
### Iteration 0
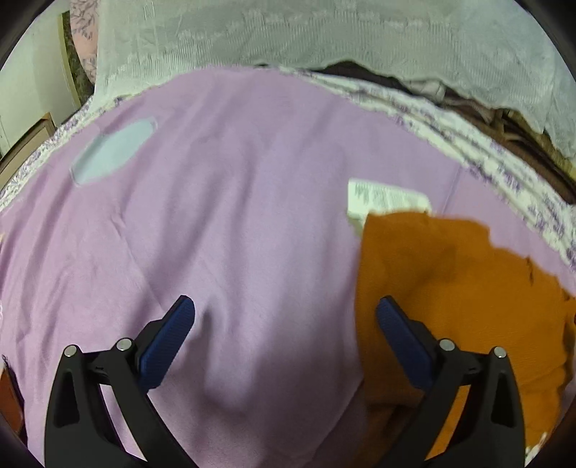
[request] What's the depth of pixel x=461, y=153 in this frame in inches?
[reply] 9.5 inches
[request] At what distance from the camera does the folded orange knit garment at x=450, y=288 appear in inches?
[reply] 4.7 inches
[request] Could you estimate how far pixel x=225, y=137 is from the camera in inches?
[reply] 8.9 inches
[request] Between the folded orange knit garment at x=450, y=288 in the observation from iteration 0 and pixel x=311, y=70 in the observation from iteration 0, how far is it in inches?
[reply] 22.3 inches
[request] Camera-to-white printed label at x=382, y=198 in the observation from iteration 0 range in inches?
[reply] 7.3 inches

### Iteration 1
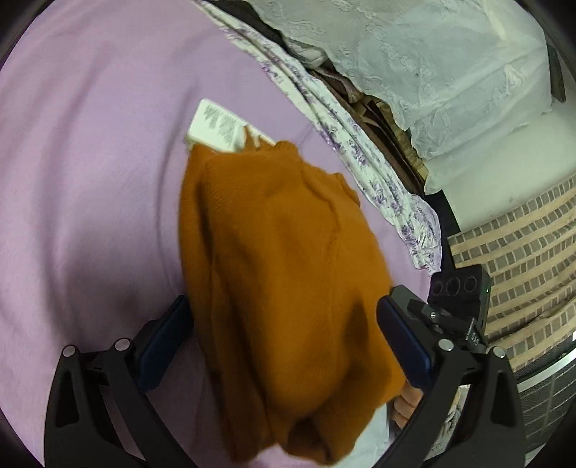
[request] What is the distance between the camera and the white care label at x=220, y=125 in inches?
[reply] 6.2 inches
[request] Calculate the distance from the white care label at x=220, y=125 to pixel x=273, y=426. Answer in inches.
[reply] 8.0 inches
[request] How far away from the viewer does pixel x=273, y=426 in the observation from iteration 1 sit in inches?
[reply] 3.0 inches
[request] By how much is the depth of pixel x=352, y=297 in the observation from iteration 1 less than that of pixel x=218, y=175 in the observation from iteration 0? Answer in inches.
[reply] 3.3 inches
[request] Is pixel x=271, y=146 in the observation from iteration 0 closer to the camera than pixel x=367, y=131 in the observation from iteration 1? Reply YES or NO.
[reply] YES
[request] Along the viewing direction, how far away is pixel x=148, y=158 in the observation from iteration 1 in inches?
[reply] 4.1 inches
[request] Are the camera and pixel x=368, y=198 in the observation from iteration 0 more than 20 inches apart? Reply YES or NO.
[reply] NO
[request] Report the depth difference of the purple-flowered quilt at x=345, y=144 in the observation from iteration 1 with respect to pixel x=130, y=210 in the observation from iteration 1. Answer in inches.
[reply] 10.1 inches
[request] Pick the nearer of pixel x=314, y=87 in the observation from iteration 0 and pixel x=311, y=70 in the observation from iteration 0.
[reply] pixel x=314, y=87 in the observation from iteration 0
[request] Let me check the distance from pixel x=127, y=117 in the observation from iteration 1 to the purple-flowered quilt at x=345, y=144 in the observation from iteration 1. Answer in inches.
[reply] 13.0 inches
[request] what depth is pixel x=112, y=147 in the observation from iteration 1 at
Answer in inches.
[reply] 3.4 inches
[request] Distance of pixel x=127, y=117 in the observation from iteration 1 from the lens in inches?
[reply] 3.8 inches
